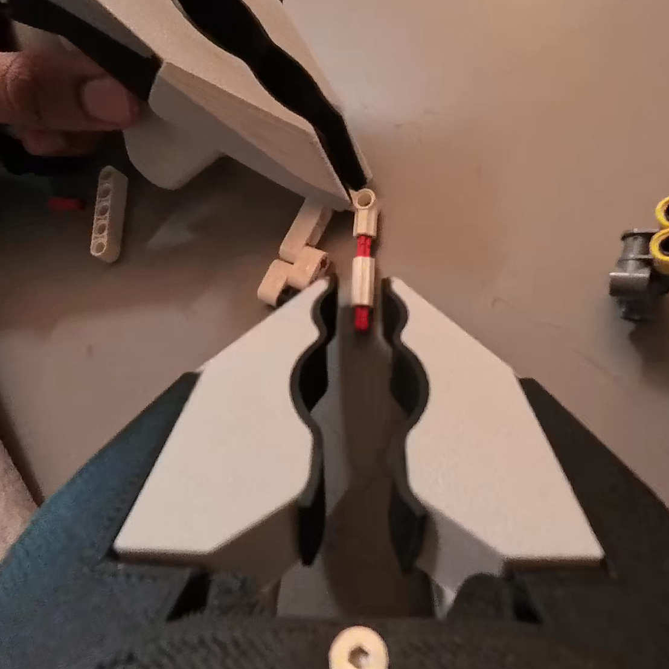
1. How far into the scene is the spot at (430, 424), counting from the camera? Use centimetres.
8.3 cm.
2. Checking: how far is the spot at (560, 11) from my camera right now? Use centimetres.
15.8 cm.
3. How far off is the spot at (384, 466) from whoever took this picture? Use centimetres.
14.3 cm.
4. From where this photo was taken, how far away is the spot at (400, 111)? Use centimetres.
17.0 cm.
